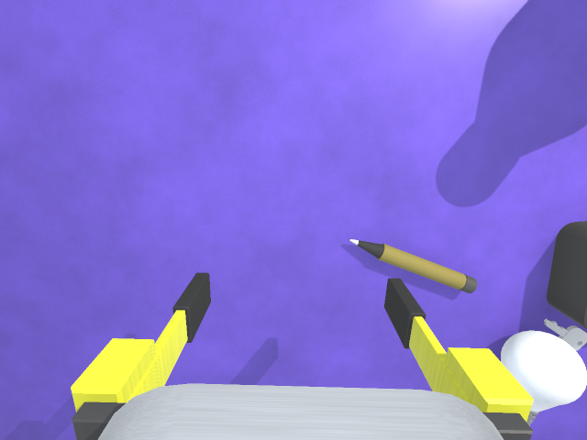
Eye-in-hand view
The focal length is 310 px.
depth at the key at (569, 334):
25.5 cm
the marker at (419, 266) depth value:
22.9 cm
estimated depth of point (160, 135):
21.7 cm
viewer distance to the bulb at (545, 369):
21.6 cm
distance from camera to point (199, 129):
21.6 cm
estimated depth of point (64, 293):
25.0 cm
point (502, 357) z-depth:
24.5 cm
